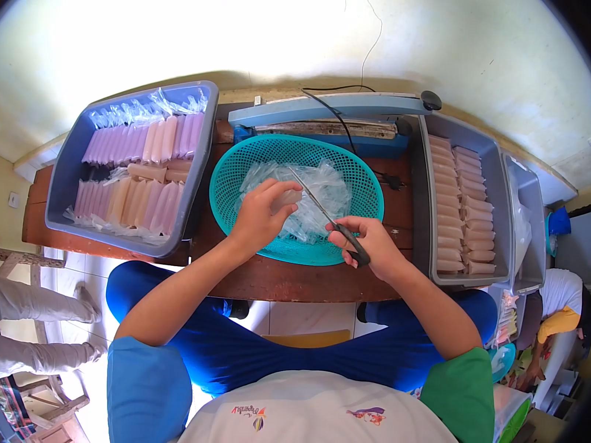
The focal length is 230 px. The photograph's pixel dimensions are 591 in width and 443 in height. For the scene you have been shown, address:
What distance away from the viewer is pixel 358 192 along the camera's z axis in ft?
1.458

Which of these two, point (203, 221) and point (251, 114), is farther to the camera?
point (203, 221)

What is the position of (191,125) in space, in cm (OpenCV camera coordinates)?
(-22.9, -21.8, 43.6)

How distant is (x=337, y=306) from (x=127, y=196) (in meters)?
0.718

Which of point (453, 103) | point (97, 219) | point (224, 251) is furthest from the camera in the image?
point (453, 103)

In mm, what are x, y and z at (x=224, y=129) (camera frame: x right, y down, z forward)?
(-173, -233, 514)

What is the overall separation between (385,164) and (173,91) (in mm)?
545

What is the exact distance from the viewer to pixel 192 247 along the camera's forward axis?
47.2cm

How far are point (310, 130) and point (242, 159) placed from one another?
14.9 cm

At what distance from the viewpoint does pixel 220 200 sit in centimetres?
39.8

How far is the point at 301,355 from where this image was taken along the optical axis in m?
0.462

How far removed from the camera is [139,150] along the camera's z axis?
43.3 centimetres

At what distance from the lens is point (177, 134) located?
0.436 metres

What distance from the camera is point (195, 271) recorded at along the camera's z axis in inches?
11.58

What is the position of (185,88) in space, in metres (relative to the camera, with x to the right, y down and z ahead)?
(-0.230, -0.290, 0.384)

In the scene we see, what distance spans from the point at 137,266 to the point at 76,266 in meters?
0.855

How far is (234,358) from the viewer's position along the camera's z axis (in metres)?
0.395

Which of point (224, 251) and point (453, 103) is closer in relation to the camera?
point (224, 251)

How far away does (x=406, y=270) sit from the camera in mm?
287

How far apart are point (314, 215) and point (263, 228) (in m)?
0.167

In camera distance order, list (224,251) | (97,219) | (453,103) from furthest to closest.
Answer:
1. (453,103)
2. (97,219)
3. (224,251)

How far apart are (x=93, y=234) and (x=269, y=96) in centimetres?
49.7
